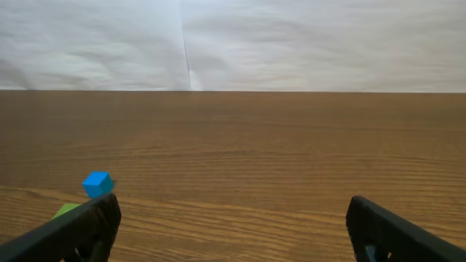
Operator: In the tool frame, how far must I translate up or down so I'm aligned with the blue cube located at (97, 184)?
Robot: 145 mm down.
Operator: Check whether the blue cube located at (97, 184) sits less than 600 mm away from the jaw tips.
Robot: Yes.
